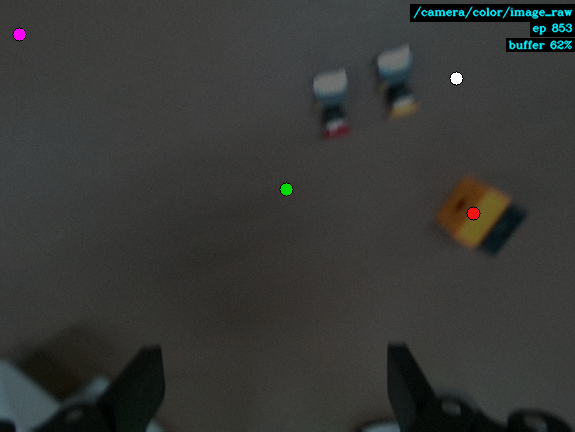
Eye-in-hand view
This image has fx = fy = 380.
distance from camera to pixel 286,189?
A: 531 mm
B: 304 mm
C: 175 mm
A: 531 mm
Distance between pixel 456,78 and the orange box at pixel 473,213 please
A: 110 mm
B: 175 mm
B: 175 mm
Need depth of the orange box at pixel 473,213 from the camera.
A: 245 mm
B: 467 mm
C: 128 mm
B: 467 mm
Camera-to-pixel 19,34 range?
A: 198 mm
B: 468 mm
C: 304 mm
B: 468 mm
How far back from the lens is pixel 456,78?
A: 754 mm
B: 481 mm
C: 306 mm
B: 481 mm
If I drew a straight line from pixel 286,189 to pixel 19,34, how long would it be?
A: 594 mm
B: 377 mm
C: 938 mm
B: 377 mm
